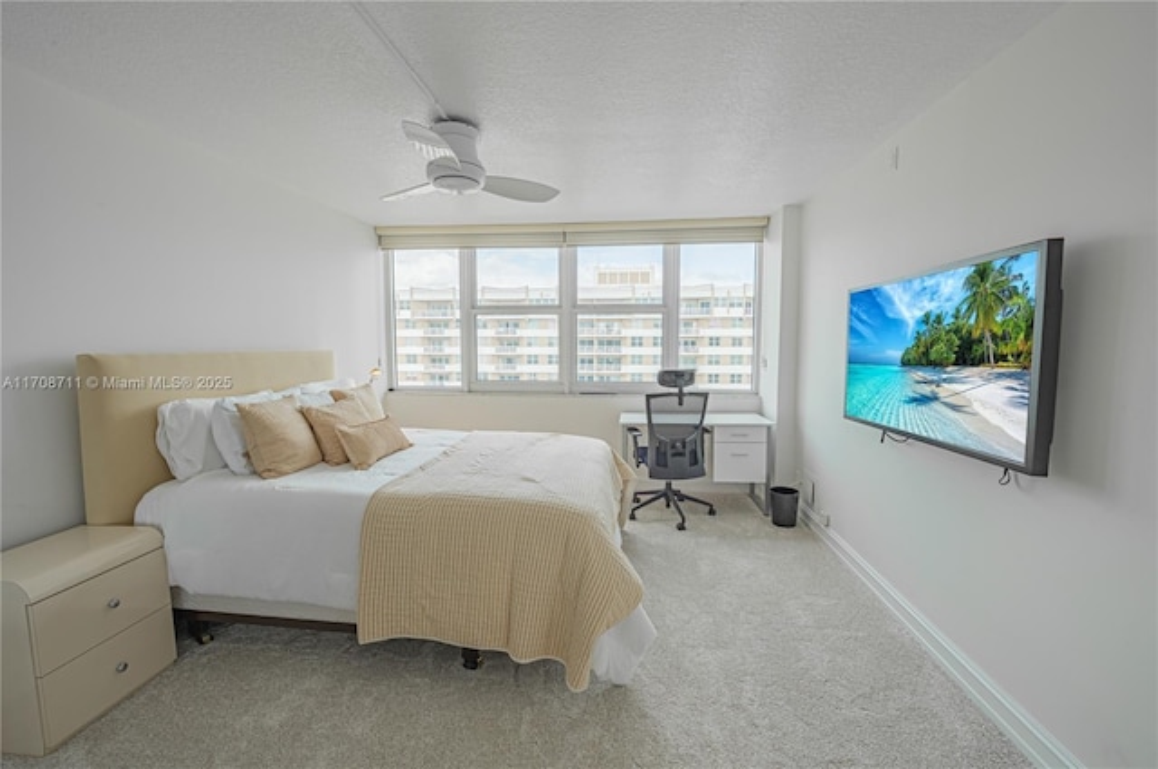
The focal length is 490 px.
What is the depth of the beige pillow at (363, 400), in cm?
314.5
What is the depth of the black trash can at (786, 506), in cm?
355.7
